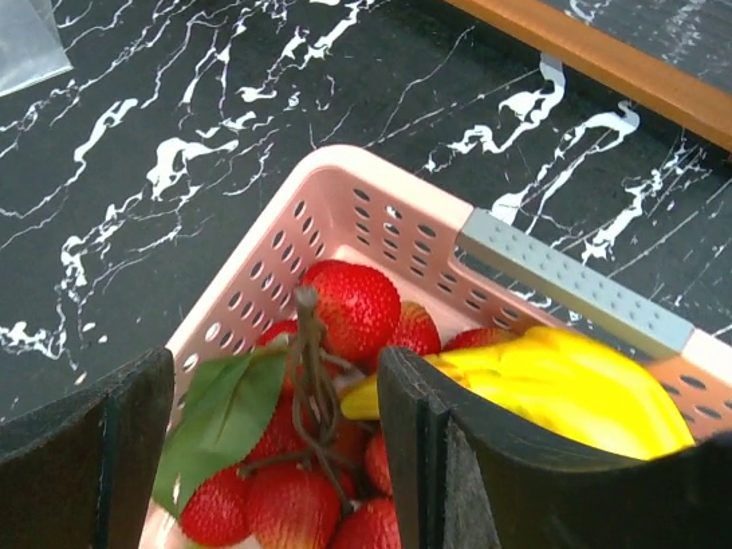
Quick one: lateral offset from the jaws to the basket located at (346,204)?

Right: 0.03 m.

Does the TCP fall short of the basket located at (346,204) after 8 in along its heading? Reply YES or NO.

NO.

